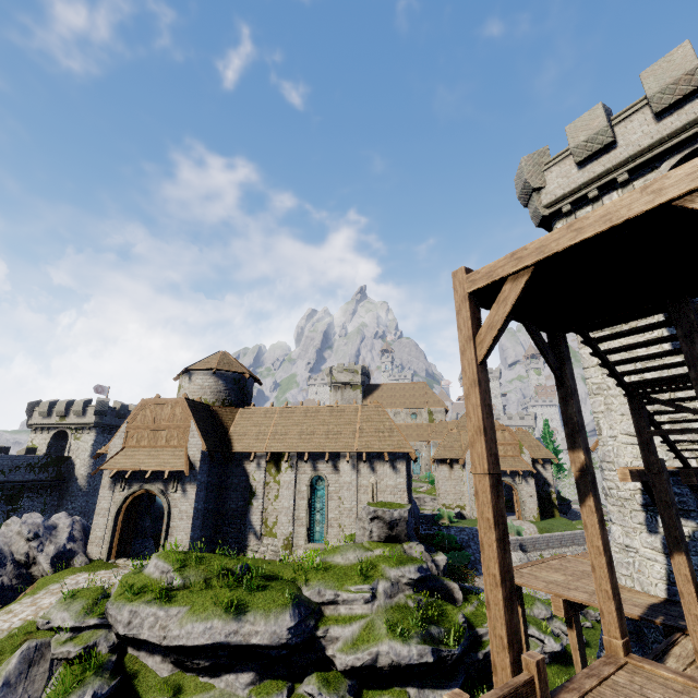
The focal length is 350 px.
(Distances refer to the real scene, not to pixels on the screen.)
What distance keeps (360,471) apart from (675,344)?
16.2 meters

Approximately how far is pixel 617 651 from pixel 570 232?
21.5 feet

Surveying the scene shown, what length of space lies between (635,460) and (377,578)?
35.1 ft

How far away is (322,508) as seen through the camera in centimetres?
2153

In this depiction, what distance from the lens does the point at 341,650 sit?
1277cm

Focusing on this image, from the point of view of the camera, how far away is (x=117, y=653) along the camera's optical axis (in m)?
12.6

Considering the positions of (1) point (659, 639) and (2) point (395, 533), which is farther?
(2) point (395, 533)

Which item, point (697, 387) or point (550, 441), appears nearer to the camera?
point (697, 387)

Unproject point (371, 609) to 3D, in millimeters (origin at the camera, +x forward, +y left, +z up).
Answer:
(13906, -891, -10365)

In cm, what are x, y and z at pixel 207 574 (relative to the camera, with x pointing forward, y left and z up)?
(1394, 564, -899)

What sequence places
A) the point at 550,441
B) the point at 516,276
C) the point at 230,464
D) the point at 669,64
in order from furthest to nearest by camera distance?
the point at 550,441 → the point at 230,464 → the point at 669,64 → the point at 516,276

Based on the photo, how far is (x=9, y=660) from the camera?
11.9m

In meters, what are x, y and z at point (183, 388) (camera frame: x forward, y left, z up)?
(26.28, 12.44, -3.00)

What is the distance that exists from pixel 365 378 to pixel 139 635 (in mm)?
57676

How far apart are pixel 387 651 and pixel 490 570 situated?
456 inches

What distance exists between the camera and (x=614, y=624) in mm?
5684

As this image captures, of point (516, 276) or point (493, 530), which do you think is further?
point (516, 276)

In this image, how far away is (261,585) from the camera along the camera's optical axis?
535 inches

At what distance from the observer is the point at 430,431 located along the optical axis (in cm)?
5925

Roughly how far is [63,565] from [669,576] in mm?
26115

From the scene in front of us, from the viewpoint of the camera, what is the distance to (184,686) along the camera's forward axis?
12.2 metres

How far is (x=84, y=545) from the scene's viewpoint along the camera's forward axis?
2028 cm

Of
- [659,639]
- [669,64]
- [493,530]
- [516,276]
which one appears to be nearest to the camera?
[493,530]
